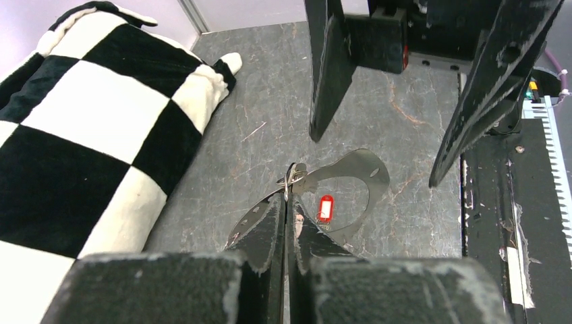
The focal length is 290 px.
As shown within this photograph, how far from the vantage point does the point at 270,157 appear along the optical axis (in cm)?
57.9

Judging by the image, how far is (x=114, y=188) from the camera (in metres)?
0.45

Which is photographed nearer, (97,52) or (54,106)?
(54,106)

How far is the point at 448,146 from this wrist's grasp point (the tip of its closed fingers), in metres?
0.10

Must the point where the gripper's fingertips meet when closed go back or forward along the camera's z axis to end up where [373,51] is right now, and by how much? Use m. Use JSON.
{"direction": "forward", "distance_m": 0.068}

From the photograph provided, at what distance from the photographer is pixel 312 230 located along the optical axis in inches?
3.76

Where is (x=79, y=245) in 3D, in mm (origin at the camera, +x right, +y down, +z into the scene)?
(-296, 116, 406)

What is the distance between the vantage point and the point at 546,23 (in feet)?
0.43

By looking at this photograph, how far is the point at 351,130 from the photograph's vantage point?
555mm

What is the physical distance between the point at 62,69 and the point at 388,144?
1.868 ft

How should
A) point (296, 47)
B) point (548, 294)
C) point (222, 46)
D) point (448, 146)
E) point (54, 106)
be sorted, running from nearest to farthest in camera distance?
point (448, 146)
point (548, 294)
point (54, 106)
point (296, 47)
point (222, 46)

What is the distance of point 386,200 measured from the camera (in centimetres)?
46.6

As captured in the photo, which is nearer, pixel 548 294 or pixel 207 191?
pixel 548 294

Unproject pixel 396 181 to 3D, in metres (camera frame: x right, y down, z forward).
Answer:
(0.174, 0.030, 0.478)

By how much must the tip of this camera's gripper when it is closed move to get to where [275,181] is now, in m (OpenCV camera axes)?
(-0.026, 0.017, 0.397)

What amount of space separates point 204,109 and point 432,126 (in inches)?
17.80

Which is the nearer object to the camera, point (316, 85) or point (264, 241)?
point (264, 241)

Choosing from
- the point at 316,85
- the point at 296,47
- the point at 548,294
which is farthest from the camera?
the point at 296,47

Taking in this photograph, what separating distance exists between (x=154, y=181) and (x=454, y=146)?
484mm

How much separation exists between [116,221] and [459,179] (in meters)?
0.54

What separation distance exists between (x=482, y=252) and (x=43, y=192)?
607 millimetres

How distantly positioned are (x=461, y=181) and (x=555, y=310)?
187 mm

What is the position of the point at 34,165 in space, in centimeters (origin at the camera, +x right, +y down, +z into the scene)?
(-36.0, 0.3, 40.4)

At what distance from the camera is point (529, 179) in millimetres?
418

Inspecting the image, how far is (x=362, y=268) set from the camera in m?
0.03

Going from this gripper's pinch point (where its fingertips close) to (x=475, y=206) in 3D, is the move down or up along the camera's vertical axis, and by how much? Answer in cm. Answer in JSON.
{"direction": "down", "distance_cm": 4.5}

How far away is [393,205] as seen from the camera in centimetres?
45.9
